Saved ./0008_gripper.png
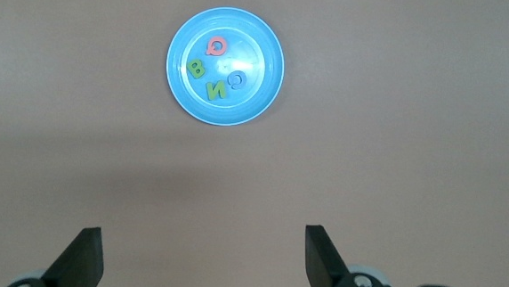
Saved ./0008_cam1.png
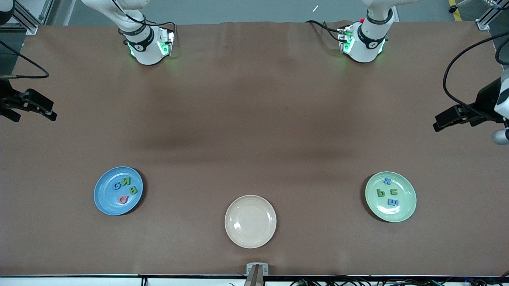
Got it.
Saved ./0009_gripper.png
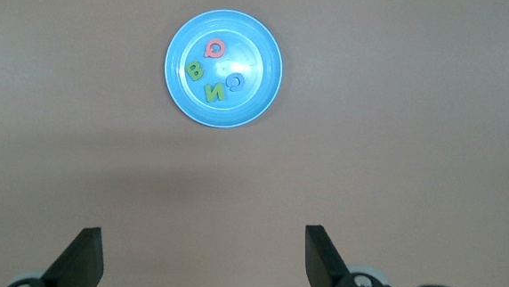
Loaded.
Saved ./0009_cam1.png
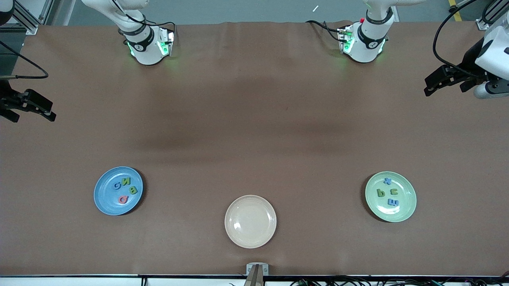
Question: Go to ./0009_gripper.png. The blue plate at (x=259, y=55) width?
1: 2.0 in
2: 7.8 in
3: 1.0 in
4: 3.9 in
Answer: 2

